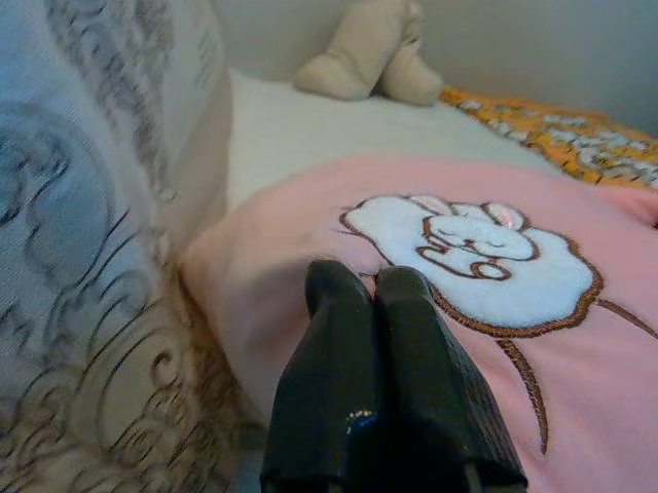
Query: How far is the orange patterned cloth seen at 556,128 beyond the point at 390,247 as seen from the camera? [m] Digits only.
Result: 1.107
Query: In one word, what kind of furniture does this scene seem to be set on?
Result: Sofa
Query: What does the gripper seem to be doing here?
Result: It seems to be pinching or reaching for a soft pink fabric item.
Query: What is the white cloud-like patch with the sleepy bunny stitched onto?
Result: The pink fabric
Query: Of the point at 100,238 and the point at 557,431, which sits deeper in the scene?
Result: point at 100,238
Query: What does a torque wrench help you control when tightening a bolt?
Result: How tightly it's turned
